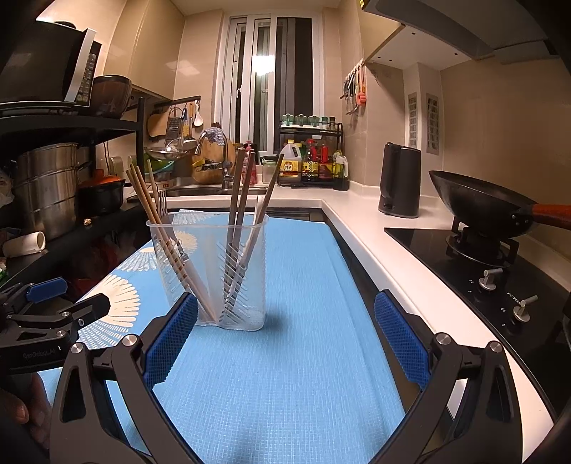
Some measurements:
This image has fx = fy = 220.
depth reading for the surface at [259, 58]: 122.2 centimeters
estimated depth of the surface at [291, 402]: 17.4 centimeters
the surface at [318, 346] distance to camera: 25.1 centimeters
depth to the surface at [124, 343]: 6.1 centimeters
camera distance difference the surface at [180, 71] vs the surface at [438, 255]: 75.6 centimeters
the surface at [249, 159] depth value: 19.2 centimeters
